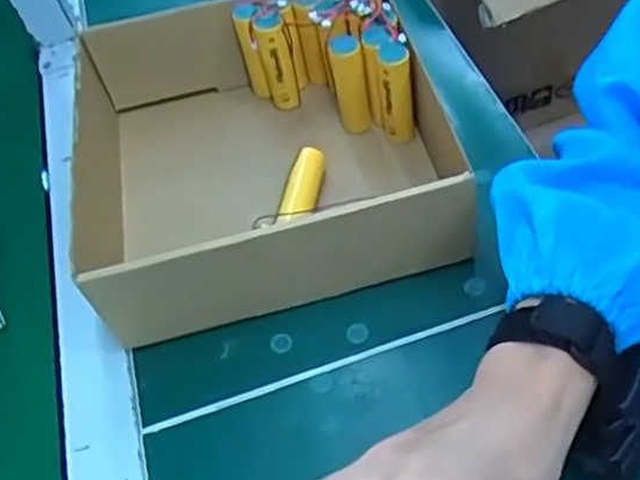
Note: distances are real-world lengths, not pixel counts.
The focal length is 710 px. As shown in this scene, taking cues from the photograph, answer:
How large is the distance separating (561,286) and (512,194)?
0.06 metres

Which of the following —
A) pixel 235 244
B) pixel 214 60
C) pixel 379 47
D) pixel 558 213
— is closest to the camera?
pixel 558 213

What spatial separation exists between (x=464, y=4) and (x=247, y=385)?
0.49m

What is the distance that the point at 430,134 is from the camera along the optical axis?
0.54 m

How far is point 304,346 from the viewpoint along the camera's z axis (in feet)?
1.41

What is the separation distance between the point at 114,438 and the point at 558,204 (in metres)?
0.27

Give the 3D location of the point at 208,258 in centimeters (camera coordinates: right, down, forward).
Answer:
(-6.0, 1.1, 39.8)

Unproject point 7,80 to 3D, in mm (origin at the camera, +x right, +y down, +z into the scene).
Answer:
(-265, -136, 646)

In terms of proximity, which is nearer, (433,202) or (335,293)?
(433,202)

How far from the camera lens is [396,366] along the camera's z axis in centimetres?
41.5

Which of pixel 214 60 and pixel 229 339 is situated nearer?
pixel 229 339

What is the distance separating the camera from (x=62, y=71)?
660 mm

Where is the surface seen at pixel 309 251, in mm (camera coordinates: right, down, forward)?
(-5, 7, 407)

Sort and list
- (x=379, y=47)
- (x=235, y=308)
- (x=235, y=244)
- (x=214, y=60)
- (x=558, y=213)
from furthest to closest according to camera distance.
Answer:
(x=214, y=60) > (x=379, y=47) > (x=235, y=308) > (x=235, y=244) > (x=558, y=213)

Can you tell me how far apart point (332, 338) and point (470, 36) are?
480 millimetres

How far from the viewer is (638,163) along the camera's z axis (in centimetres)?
34.8

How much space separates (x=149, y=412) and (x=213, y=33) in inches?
11.44

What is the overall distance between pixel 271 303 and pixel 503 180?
0.16 m

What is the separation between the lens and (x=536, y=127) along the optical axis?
926 millimetres

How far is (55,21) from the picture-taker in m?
0.66

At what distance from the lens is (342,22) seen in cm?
50.5

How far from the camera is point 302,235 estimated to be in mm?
397

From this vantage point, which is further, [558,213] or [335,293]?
[335,293]
